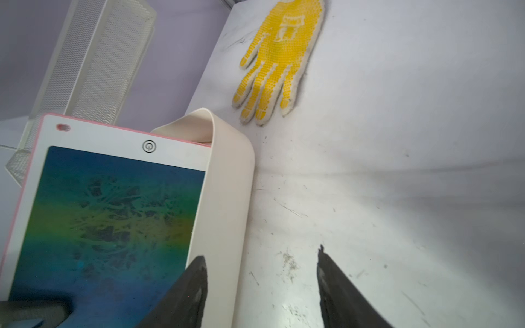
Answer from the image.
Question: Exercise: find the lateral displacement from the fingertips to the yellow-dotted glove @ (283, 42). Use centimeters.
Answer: Right by 3.2 cm

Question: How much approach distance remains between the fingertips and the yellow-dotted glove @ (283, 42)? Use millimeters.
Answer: 243 mm

